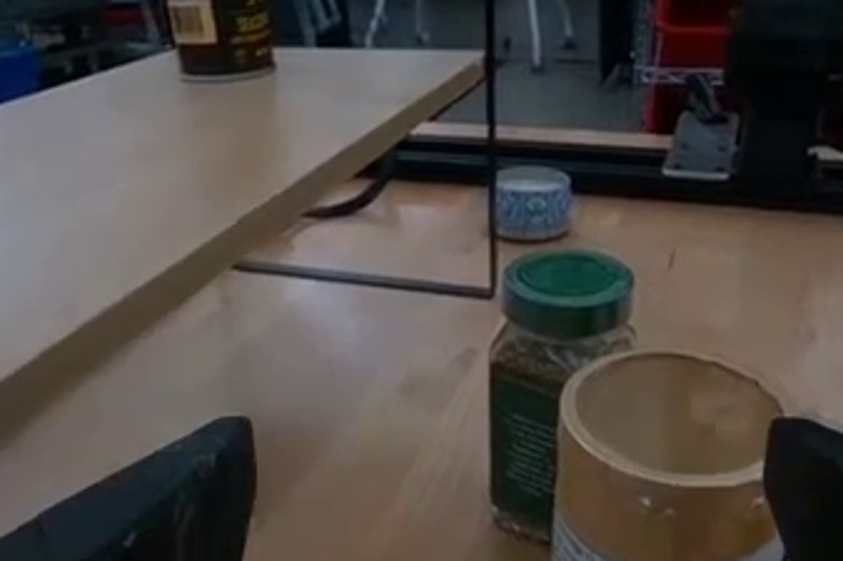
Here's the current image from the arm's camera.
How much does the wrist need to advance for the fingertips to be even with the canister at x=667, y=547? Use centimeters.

6.1

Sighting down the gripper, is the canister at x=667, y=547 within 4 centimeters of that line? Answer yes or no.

no

